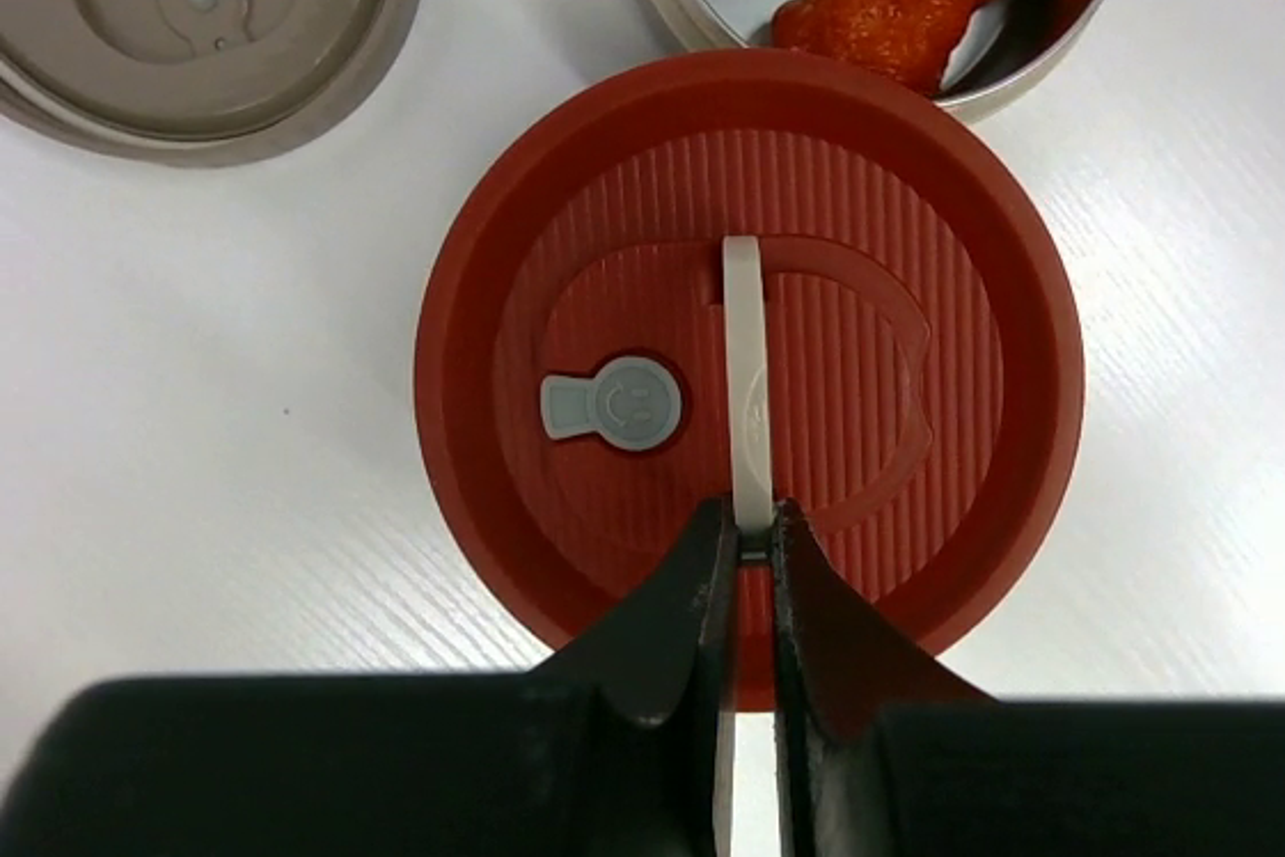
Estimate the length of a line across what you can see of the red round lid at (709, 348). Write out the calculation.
Actual size: about 11.0 cm
Edges: (418, 343), (1082, 355)
Size in pixels = sqrt((1082 - 418)^2 + (355 - 343)^2) = 664 px
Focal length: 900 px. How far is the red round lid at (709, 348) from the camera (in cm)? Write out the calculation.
Distance = focal length * actual size / size in pixels = 900 * 11.0 / 664 = 14.9 cm
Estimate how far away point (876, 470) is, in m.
0.157
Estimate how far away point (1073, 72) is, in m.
0.245
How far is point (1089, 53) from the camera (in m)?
0.245
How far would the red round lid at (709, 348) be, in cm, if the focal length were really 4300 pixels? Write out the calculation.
Distance = focal length * actual size / size in pixels = 4300 * 11.0 / 664 = 71.2 cm
